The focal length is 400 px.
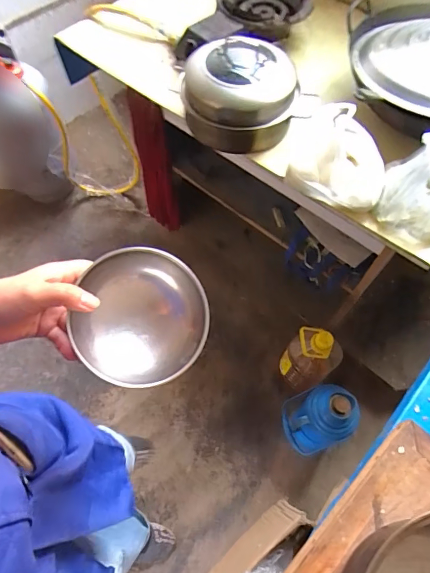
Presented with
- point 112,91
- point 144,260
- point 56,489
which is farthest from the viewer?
point 112,91

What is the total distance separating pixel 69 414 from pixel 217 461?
737 millimetres

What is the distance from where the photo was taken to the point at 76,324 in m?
0.397

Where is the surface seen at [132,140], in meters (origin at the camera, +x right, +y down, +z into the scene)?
(-0.288, -0.514, 1.393)

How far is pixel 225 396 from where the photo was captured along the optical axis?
4.453 ft

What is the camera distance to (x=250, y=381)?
1380mm

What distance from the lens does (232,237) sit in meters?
1.504

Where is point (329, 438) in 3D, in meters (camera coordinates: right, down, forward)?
(0.307, 0.407, 1.051)

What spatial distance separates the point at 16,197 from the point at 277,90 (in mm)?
1248

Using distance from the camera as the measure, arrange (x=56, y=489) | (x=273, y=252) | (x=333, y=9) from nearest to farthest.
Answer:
(x=56, y=489)
(x=333, y=9)
(x=273, y=252)

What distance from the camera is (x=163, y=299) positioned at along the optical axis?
0.421m

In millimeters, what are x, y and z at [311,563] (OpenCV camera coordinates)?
(120, 343, 486)

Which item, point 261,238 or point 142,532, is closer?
point 142,532

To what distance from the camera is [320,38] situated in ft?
3.393

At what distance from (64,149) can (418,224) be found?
48.21 inches

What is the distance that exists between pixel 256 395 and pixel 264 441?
155 millimetres

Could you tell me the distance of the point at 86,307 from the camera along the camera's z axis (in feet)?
1.259

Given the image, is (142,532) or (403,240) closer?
(403,240)

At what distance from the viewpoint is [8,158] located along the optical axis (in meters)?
1.511

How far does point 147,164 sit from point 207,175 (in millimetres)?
299

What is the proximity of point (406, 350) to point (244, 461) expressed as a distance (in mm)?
616

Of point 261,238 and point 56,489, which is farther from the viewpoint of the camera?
point 261,238

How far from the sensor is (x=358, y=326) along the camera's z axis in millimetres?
1341
